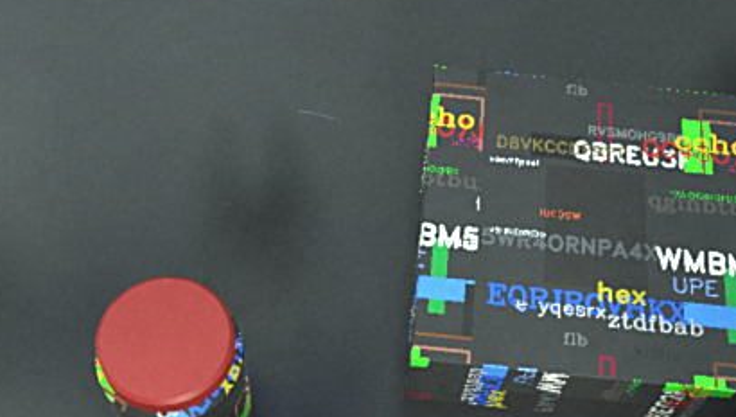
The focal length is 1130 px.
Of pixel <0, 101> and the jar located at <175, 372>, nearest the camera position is the jar located at <175, 372>.
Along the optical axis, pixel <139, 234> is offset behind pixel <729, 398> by 8.8 cm.
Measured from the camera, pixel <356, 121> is 70.9 cm away.
